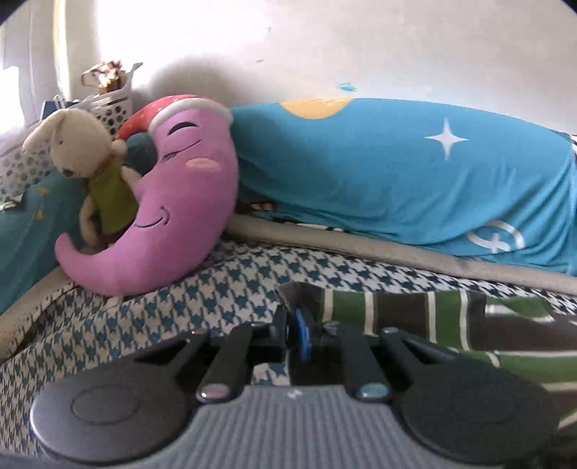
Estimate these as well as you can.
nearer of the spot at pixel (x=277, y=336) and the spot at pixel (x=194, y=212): spot at pixel (x=277, y=336)
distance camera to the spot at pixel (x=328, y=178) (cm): 33.5
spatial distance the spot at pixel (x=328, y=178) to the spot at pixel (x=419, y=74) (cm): 20.5
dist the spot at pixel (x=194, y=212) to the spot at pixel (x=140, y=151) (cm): 18.5
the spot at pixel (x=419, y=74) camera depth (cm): 28.9
